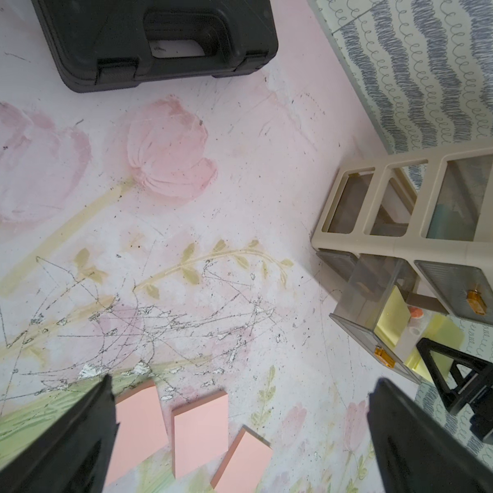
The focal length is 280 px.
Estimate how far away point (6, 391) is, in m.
0.247
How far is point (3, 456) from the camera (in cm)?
24.9
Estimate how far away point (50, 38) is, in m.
0.221
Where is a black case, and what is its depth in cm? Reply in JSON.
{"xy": [99, 33], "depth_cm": 21.8}
